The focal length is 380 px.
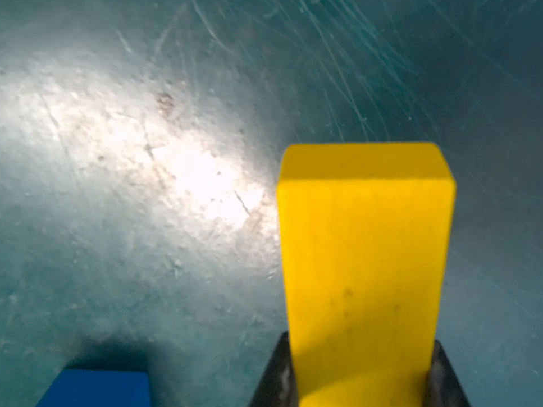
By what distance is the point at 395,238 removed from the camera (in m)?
0.060

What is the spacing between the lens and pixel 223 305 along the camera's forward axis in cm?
13.4

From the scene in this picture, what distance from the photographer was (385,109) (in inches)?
3.95

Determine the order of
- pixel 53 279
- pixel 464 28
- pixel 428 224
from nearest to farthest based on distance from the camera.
pixel 428 224, pixel 464 28, pixel 53 279

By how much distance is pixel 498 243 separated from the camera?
0.114 metres

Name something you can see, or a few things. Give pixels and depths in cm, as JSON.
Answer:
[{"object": "yellow bar", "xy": [364, 275], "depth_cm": 6.5}]

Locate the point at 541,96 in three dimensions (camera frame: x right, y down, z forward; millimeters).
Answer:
(76, -28, 93)

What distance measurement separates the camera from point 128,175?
0.118m

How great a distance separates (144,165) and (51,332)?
68mm

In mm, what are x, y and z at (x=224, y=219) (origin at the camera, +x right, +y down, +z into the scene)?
(-13, 4, 121)

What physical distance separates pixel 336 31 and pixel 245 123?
0.113ft

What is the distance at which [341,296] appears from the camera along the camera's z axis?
0.222 ft

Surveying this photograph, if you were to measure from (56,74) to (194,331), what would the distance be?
0.084m

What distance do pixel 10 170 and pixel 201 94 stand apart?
0.059m

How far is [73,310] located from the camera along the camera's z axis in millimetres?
141

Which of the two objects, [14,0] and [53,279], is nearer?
[14,0]

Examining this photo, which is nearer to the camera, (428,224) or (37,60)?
(428,224)

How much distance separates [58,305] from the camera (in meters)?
0.141
